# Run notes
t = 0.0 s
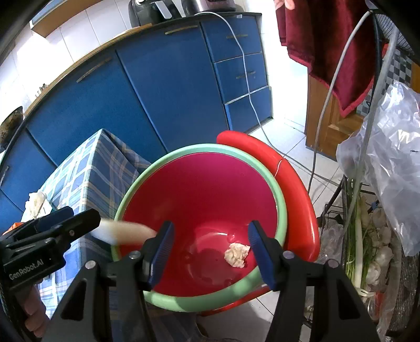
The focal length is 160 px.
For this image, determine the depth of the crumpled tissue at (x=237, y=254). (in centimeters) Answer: 34.3 cm
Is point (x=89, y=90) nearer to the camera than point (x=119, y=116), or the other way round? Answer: point (x=89, y=90)
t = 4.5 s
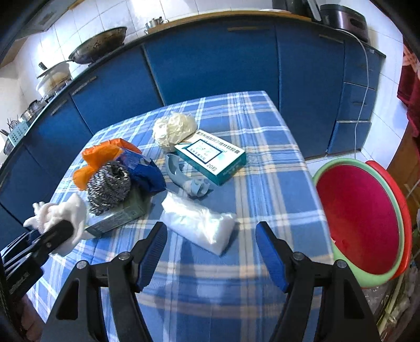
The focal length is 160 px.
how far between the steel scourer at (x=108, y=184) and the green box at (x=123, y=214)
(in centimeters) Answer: 4.6 cm
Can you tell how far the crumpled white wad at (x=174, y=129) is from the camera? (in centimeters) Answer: 21.1 cm
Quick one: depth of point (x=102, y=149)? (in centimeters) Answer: 14.7 cm
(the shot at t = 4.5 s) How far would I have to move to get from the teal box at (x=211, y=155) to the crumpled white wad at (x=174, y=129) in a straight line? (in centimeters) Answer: 6.9 cm
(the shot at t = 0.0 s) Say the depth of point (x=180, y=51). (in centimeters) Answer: 49.7 cm
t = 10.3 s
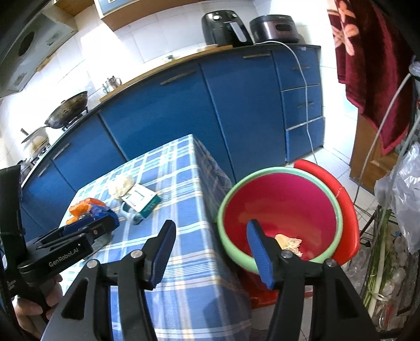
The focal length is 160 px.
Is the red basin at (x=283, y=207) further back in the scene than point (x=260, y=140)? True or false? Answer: false
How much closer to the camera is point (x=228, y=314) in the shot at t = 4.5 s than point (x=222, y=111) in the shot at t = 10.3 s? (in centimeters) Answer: 58.3 cm
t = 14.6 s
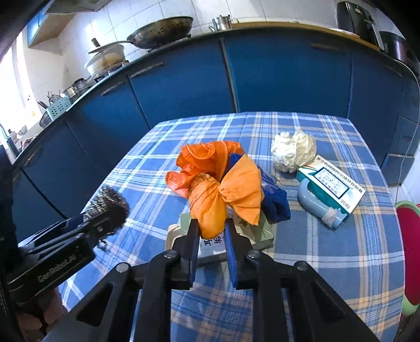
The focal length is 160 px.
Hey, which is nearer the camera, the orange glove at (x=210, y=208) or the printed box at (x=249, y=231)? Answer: the orange glove
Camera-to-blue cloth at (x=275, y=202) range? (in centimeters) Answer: 14.1 cm
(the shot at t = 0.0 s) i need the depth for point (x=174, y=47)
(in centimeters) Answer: 47.1 cm
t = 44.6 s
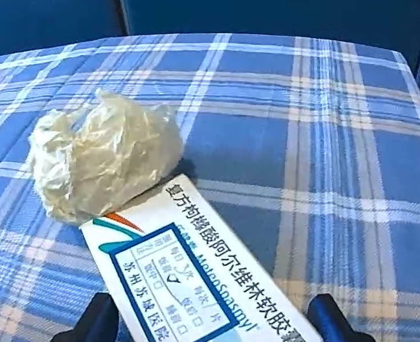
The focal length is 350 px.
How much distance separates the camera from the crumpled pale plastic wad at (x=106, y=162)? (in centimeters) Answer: 12.7 cm
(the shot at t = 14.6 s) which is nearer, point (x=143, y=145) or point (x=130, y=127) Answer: point (x=143, y=145)
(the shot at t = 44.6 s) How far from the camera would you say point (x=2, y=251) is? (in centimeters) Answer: 15.0 cm
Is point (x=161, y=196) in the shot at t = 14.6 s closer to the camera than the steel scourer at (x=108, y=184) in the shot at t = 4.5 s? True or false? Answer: false
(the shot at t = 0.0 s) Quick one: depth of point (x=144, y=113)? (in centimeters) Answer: 58.8 cm
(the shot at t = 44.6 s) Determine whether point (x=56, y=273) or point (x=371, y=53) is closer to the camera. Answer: point (x=56, y=273)
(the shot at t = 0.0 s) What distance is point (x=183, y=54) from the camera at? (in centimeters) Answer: 51.1 cm
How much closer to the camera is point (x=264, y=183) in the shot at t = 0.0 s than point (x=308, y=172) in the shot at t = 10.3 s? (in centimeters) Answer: 11.1 cm
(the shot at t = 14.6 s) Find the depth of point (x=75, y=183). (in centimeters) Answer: 68.8 cm
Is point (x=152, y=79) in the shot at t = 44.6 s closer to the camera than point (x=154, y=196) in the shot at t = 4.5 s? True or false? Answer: false
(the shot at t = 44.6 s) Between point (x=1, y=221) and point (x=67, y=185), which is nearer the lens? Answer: point (x=67, y=185)
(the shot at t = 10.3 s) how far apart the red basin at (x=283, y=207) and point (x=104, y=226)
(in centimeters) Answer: 40.2 cm
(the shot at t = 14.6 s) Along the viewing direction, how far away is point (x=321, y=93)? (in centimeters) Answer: 40.1 cm
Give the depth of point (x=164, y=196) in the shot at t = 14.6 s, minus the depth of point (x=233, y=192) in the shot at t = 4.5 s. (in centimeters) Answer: 5.7 cm
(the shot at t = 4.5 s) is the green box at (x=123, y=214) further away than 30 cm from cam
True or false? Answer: false
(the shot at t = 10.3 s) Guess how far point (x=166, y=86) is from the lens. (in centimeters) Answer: 54.6 cm
